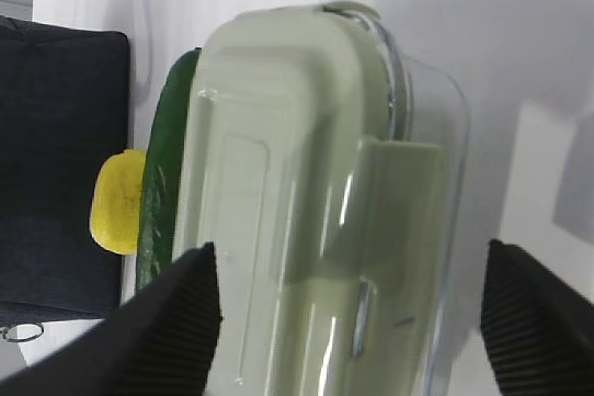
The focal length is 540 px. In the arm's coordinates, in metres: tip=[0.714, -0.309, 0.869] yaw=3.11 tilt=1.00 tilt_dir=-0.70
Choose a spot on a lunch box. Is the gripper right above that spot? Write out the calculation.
Lunch box: pixel (319, 208)
Going straight down, the gripper lands at: (381, 276)
Gap right in the image ≈ -0.012 m
Gap up in the image ≈ 0.017 m
Image right, in the arm's axes = (cos(yaw), sin(yaw)) = (cos(3.11), sin(3.11)) = (-1.000, 0.032)
Image up, in the arm's axes = (-sin(yaw), cos(yaw)) = (-0.032, -1.000)
Move = gap right × image right + gap up × image up = -0.012 × (-1.000, 0.032) + 0.017 × (-0.032, -1.000) = (0.011, -0.017) m
Target = tip + move = (0.714, -0.309) + (0.011, -0.017) = (0.725, -0.326) m
Distance to move = √(0.011² + (-0.017)²) = 0.02025 m
Lined up (within 0.02 m)? 0.02025 ≥ 0.02, so no
